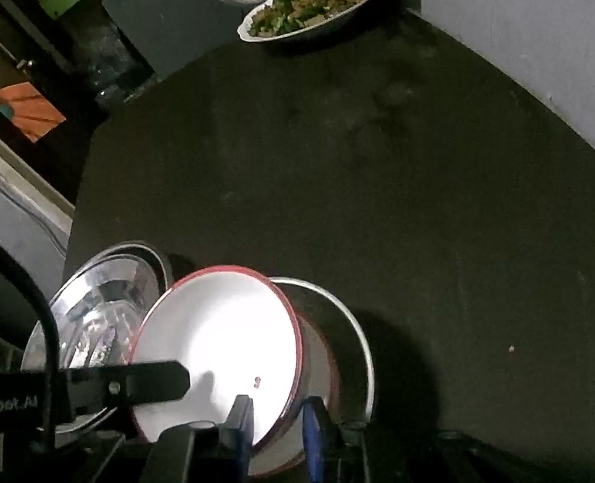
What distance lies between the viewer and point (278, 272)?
30.3cm

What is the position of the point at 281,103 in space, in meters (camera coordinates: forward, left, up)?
(0.442, 0.015, 0.145)

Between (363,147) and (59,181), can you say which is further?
(59,181)

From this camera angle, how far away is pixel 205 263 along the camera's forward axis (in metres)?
0.341

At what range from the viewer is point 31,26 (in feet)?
4.811

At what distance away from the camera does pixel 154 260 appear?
321 mm

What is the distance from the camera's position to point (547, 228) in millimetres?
234

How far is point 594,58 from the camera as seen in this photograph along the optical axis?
20.8 centimetres

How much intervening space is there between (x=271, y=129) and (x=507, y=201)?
0.239 metres

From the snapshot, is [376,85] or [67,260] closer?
[376,85]

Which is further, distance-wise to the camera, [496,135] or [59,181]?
[59,181]

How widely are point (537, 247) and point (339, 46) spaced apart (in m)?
0.345

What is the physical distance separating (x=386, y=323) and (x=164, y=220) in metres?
0.248

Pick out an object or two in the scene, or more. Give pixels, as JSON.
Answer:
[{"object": "steel plate", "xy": [359, 340]}]

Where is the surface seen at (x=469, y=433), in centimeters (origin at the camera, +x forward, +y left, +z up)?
(18.7, -8.5, -9.1)

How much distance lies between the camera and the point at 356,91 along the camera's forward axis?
39.8 centimetres

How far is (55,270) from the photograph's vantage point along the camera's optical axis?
1153 mm

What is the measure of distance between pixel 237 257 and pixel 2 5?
1677mm
